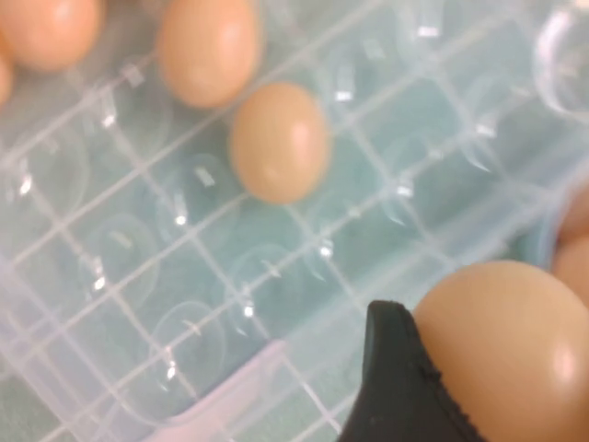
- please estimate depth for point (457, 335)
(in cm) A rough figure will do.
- 11cm
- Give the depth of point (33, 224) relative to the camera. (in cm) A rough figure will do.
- 27cm
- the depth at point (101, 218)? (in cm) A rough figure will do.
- 27cm
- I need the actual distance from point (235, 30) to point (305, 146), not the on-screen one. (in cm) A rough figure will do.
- 5cm
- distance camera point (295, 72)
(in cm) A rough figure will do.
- 27cm
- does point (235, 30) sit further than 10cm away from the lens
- Yep
